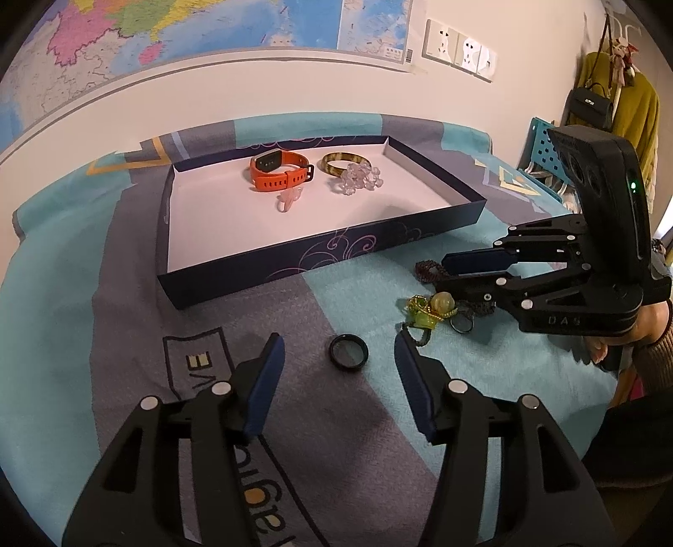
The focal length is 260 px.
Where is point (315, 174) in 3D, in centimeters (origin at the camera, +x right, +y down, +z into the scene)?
(-2.7, -11.3, 28.4)

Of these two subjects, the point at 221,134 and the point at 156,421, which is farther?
the point at 221,134

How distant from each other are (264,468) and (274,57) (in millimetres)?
443

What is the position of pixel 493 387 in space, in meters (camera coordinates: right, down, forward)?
(0.098, 0.073, 0.131)

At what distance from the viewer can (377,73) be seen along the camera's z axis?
1.145 ft

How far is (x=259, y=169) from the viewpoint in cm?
26.2

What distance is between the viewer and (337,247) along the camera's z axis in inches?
6.98

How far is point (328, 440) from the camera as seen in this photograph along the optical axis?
107 mm

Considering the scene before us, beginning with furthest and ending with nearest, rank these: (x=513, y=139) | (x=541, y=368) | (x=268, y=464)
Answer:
1. (x=513, y=139)
2. (x=541, y=368)
3. (x=268, y=464)

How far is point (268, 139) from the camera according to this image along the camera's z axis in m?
0.34

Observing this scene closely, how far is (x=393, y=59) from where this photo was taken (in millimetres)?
336

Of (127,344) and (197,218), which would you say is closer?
(127,344)

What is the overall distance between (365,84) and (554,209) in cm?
41.1

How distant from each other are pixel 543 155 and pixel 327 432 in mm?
1014

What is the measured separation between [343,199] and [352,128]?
0.22m

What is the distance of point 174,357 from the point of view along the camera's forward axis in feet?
0.40

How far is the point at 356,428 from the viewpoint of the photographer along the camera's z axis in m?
0.11
